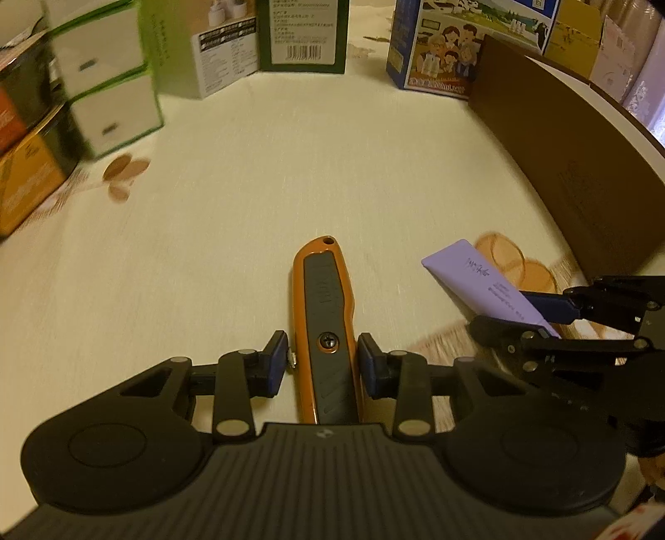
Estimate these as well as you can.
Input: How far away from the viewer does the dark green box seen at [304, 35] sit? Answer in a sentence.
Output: The z-distance from the camera to the dark green box seen at [304, 35] is 35.4 cm.
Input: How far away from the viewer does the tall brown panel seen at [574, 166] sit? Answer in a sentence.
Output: The z-distance from the camera to the tall brown panel seen at [574, 166] is 20.9 cm.
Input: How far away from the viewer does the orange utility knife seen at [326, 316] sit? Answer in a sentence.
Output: The z-distance from the camera to the orange utility knife seen at [326, 316] is 14.9 cm.
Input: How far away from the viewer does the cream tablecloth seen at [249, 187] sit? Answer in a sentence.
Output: The z-distance from the camera to the cream tablecloth seen at [249, 187] is 24.4 cm.
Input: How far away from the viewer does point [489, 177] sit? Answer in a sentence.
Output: The z-distance from the camera to point [489, 177] is 27.6 cm.
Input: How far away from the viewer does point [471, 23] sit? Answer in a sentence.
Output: The z-distance from the camera to point [471, 23] is 28.5 cm.
